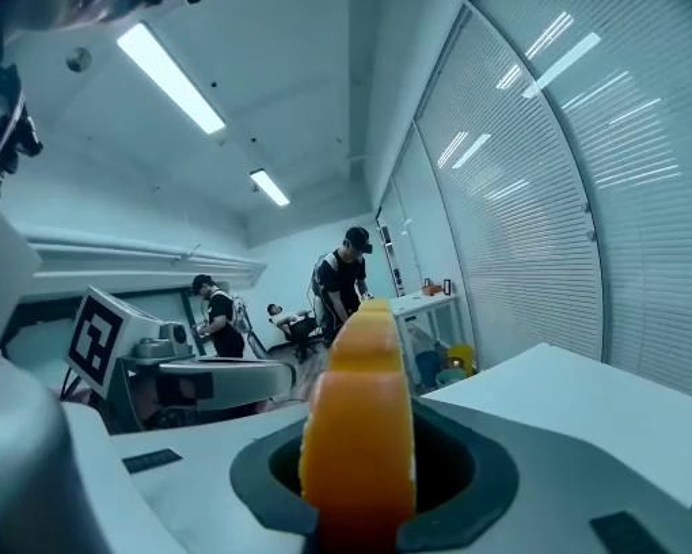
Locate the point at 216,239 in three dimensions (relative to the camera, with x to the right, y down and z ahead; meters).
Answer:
(-2.465, -0.738, 3.682)

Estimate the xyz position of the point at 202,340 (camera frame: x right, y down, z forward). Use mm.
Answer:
(-2439, 992, 3078)

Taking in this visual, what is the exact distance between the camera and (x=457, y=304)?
5.430ft

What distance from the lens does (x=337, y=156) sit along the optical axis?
356.3 centimetres

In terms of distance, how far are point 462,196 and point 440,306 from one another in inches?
36.62

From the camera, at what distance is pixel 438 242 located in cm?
176.1

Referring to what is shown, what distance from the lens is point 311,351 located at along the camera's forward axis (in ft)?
12.69

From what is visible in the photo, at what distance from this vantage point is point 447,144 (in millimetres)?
1197

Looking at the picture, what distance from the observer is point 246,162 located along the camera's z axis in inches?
115.85

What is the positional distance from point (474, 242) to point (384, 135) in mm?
1915

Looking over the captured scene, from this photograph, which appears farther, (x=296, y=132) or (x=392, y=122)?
(x=296, y=132)

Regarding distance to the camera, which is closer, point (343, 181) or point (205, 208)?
point (205, 208)

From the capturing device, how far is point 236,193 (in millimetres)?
3695

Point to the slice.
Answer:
(362, 378)

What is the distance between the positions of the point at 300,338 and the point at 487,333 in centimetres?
311.9

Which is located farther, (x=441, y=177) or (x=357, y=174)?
(x=357, y=174)

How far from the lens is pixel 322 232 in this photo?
14.977 feet

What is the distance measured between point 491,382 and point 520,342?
2.614 feet
